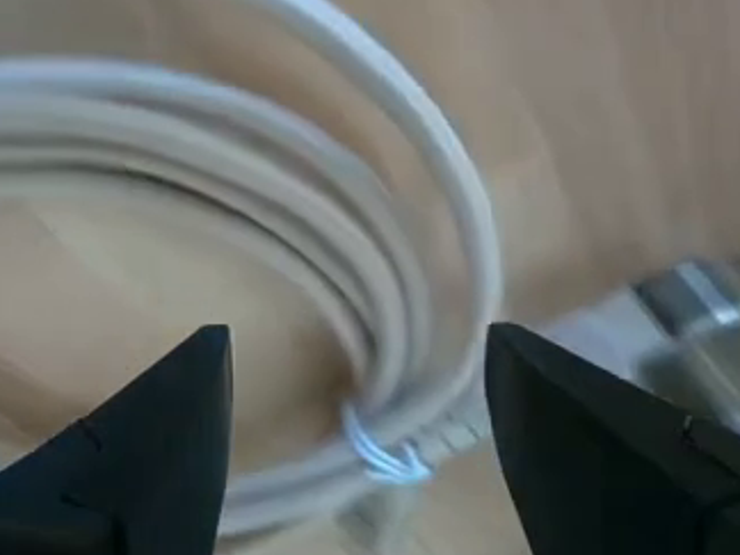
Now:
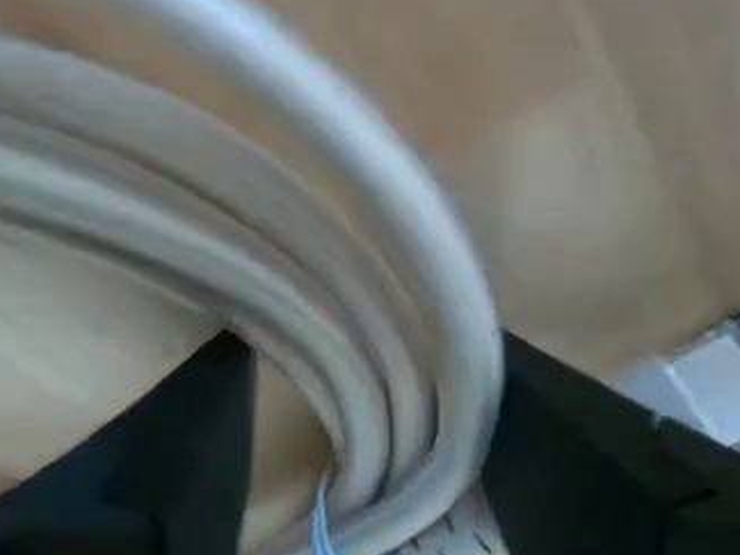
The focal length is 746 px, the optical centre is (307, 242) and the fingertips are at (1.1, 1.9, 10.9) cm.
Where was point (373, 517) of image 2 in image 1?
[393, 415]
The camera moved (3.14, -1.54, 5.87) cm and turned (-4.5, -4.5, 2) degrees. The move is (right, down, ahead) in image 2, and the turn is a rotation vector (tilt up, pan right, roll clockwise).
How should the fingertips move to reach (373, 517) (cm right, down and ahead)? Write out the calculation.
In image 1: (393, 415)
Lens distortion: small
With the camera's turn undone = (393, 415) rotated by (4.5, 4.5, -2) degrees = (456, 352)
Parallax in y = 352 − 517 = -165 px
Pixels from centre = 352 − 242 = 110 px
Depth = (focal length × move down − pixels from centre × move ahead) / parallax = (746 × (-1.54) − 110 × 5.87) / (-165) = (-1148.84 − 645.7) / (-165) = -1794.54 / (-165) = 10.9 cm
Right of the camera = (x − centre x) × depth / focal length = (373 − 307) × 10.9 / 746 = 1.0 cm
Down from the camera = (y − centre y) × depth / focal length = (517 − 242) × 10.9 / 746 = 4.0 cm
Offset = (right, down, depth) − fingertips = (1.0, 4.0, 10.9) − (1.1, 1.9, 10.9) = (-0.1, 2.1, 0.0) cm
If I closed now, would that point be between the fingertips? no
